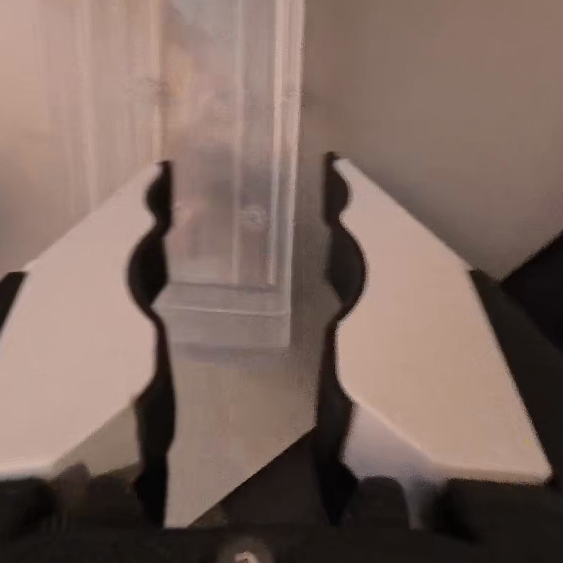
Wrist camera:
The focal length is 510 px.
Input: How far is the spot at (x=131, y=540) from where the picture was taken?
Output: 0.054 m.
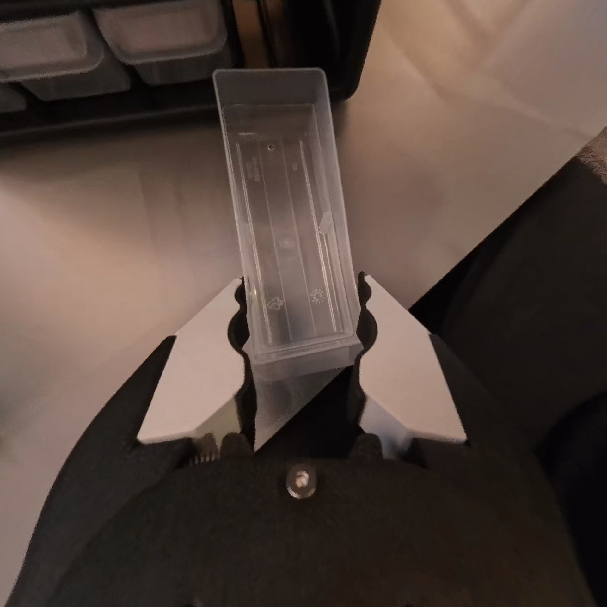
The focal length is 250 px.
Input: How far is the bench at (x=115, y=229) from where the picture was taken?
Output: 0.167 m.
